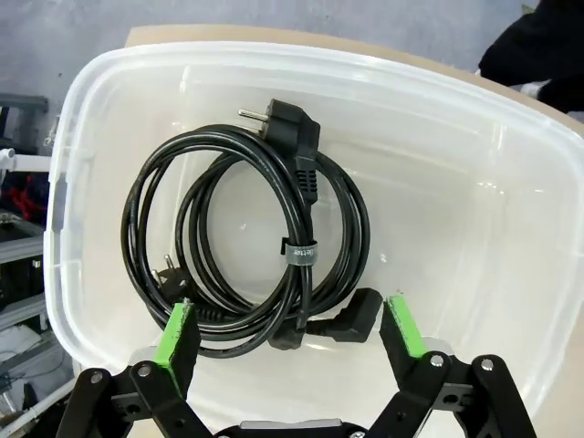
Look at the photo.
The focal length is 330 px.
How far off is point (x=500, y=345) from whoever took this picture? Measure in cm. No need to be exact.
around 19 centimetres
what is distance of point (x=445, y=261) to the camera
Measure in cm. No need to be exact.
around 24 centimetres
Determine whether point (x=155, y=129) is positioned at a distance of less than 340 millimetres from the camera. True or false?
true
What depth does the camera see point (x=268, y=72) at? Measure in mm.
around 168 millimetres
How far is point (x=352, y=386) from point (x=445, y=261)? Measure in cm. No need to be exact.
around 14 centimetres
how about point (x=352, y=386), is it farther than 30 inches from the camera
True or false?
false
